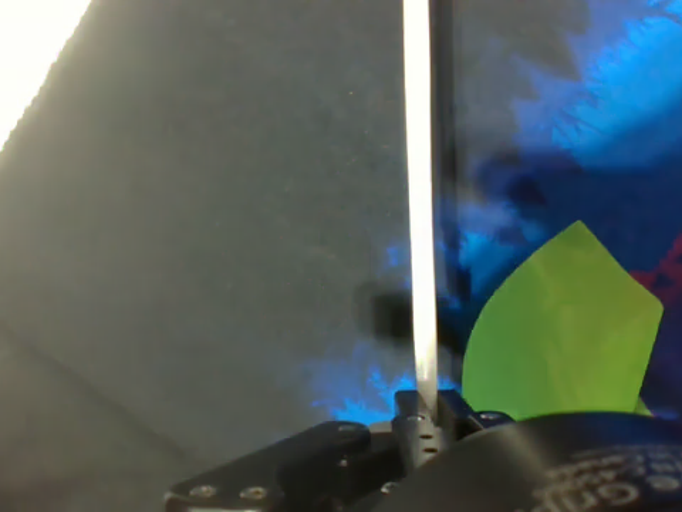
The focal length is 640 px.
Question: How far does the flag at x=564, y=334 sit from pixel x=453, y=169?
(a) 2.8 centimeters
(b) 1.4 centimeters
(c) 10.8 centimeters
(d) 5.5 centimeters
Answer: (c)

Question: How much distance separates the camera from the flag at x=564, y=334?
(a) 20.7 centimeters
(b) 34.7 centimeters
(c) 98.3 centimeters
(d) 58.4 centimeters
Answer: (b)

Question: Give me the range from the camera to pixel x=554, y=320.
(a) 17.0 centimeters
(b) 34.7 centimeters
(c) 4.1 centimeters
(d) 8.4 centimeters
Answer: (b)

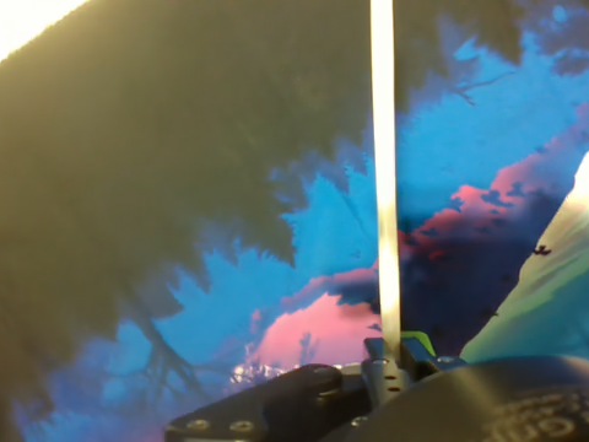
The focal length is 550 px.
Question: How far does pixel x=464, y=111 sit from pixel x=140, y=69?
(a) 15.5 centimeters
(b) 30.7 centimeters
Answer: (b)

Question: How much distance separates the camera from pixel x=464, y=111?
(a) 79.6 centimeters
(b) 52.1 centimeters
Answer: (b)

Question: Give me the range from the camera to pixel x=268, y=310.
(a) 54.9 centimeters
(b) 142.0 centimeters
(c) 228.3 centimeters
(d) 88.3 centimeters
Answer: (a)

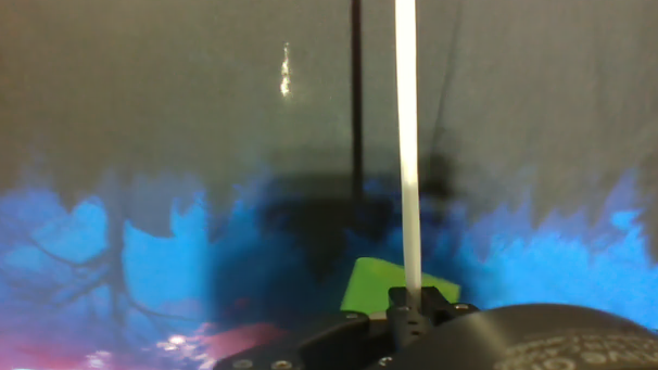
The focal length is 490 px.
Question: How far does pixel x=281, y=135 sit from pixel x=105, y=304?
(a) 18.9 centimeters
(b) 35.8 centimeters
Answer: (a)

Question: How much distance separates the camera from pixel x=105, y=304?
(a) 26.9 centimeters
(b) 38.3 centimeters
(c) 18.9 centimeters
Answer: (b)

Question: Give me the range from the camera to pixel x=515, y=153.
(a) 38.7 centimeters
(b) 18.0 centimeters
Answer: (a)

